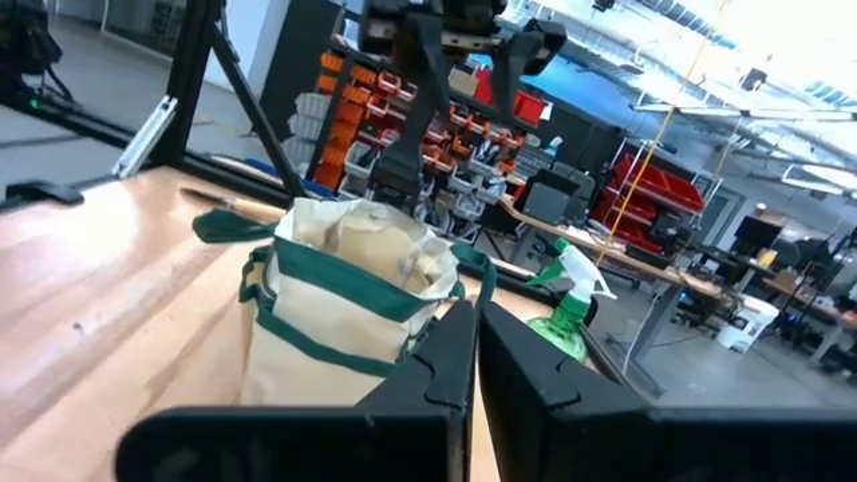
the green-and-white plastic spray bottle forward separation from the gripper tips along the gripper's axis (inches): 13.9
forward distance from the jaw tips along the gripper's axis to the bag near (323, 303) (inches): 4.8
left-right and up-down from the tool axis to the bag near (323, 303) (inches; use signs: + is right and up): (-2.8, -2.5)
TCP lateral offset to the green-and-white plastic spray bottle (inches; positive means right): 5.9
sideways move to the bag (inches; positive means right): -2.8
